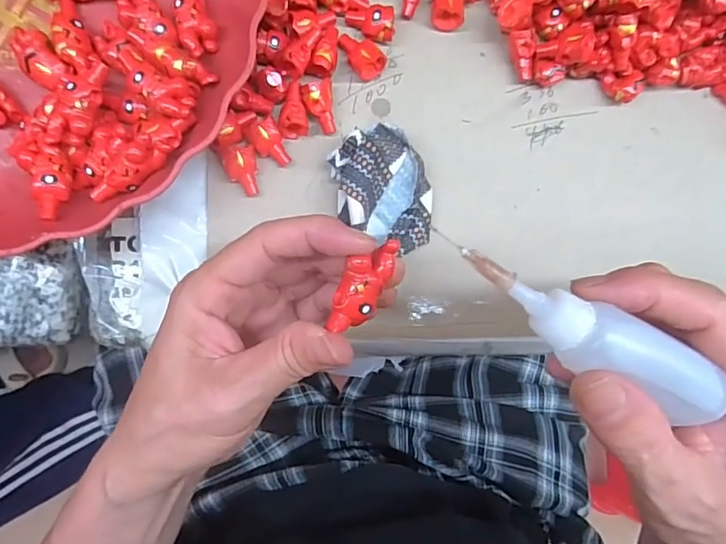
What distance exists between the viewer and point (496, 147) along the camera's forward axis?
0.275 meters

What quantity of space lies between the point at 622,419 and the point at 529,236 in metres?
0.136

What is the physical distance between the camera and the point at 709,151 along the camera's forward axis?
11.21 inches

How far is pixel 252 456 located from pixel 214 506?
0.147ft

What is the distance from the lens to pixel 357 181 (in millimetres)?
246

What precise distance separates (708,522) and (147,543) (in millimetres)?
223

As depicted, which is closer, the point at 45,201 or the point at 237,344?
the point at 237,344

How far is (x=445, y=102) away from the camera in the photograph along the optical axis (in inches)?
10.85

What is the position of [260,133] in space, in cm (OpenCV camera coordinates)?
(-5.1, -6.9, 25.7)

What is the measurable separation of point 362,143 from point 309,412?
0.230 metres

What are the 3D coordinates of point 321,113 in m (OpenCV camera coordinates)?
(-0.021, -0.079, 0.259)

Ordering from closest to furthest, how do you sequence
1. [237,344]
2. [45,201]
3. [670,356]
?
[670,356], [237,344], [45,201]

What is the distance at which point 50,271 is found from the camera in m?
0.258

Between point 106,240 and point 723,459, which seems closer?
point 723,459

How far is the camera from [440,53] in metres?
0.275

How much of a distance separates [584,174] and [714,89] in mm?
86

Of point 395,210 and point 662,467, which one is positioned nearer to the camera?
point 662,467

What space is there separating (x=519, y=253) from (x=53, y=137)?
0.233m

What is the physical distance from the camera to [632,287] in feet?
0.537

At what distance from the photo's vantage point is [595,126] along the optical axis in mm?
280

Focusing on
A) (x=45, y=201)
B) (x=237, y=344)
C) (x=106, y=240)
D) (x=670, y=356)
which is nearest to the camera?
(x=670, y=356)

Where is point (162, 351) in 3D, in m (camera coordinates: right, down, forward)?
(-0.078, 0.031, 0.200)

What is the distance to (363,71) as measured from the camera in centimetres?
26.4
